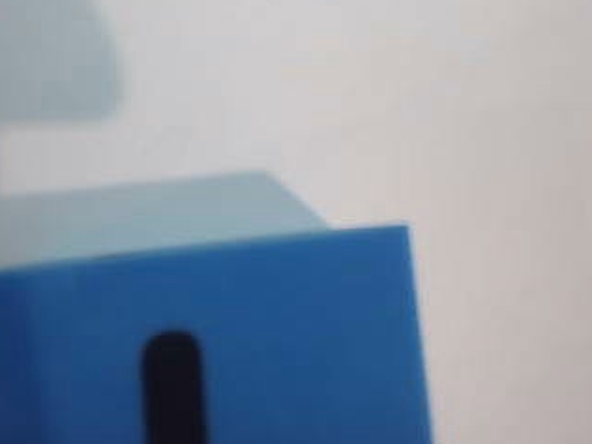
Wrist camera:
(1) Range to the blue block at column 190, row 411? Reply in plain English.
Solution: The camera is 92 mm from the blue block at column 190, row 411.
(2) Which is more close to camera, the spot at column 184, row 368 or the spot at column 47, row 165? Reply in plain English.
Solution: the spot at column 184, row 368
(3) Give an estimate of the distance between the blue block at column 190, row 411 and the spot at column 218, row 0. Reply in plain English.
Solution: Around 78 mm.
(4) Distance, the spot at column 253, row 199 to the spot at column 38, row 29? Reply in plain English.
Solution: approx 46 mm
(5) Could you work out the distance between the spot at column 251, row 253 and the spot at column 184, row 368? Reply in plain English.
Solution: Around 14 mm, point to point.
